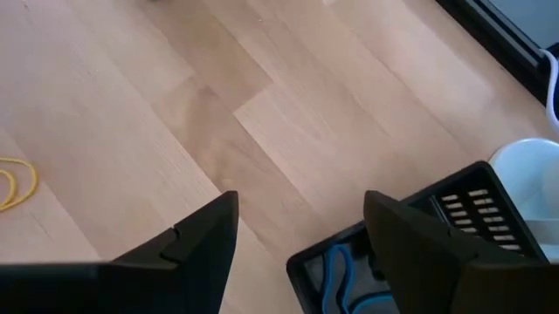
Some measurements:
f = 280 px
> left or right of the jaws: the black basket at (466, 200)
right
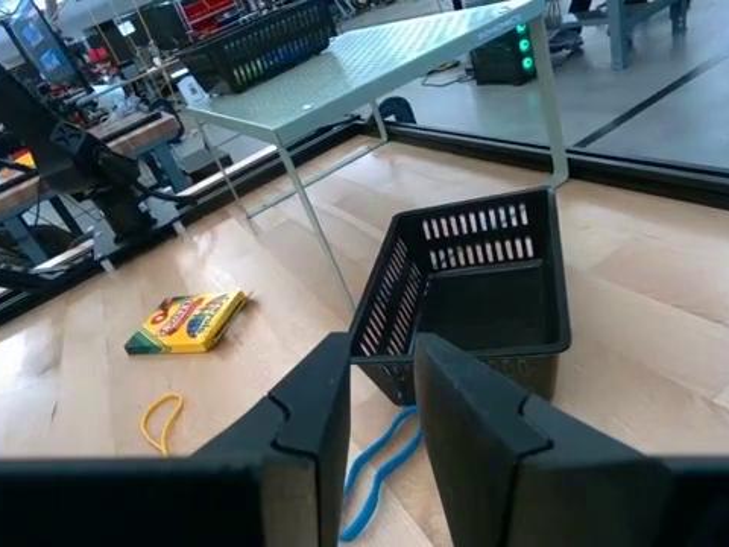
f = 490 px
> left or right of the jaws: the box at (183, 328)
left
